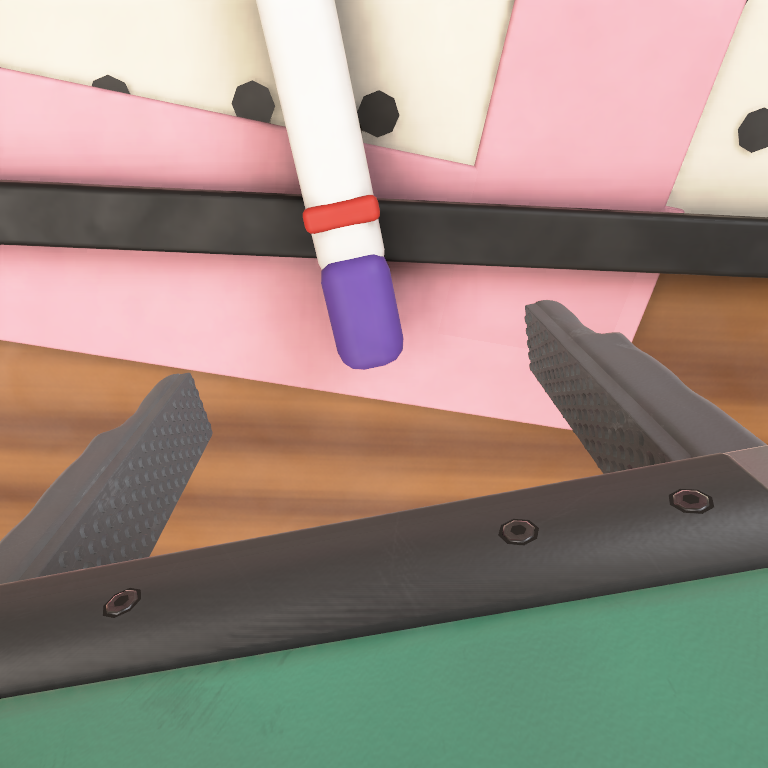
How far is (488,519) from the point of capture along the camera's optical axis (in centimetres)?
7.1

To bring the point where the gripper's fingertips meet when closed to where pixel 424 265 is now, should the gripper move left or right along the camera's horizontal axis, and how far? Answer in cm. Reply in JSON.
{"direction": "right", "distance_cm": 2.6}

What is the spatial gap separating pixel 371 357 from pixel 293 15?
127 millimetres

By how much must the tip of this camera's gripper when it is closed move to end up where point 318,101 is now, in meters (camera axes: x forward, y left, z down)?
(0.019, 0.017, -0.100)

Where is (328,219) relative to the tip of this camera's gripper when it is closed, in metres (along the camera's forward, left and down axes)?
(0.029, 0.014, -0.059)

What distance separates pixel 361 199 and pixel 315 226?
0.021 m

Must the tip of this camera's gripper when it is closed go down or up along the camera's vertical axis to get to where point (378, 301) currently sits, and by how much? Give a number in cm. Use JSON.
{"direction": "up", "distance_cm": 2.9}

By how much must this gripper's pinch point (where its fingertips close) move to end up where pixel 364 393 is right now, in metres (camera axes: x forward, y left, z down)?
(0.102, 0.003, 0.009)

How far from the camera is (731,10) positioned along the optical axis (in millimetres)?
219

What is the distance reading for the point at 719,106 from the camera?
23.7cm

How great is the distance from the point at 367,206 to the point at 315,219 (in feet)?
0.068

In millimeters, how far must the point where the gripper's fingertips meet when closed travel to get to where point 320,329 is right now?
92

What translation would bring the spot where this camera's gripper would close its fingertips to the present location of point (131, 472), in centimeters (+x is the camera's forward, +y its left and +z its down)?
(-5.0, 5.4, 2.6)

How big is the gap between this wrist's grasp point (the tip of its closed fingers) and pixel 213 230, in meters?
0.104

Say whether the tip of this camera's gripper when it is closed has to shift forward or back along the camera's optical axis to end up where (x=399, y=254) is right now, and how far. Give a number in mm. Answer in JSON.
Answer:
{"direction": "forward", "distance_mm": 58}

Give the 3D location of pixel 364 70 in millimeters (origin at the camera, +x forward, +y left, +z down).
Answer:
(227, 8, -128)

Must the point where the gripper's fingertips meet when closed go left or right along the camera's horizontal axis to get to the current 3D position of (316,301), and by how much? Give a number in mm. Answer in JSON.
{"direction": "left", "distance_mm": 25}

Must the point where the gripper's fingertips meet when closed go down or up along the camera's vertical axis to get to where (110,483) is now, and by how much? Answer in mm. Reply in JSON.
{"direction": "down", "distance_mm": 27}

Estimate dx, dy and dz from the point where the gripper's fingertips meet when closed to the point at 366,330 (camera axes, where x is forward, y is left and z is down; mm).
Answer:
(41, 0, -18)

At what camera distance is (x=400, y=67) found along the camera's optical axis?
0.746 ft
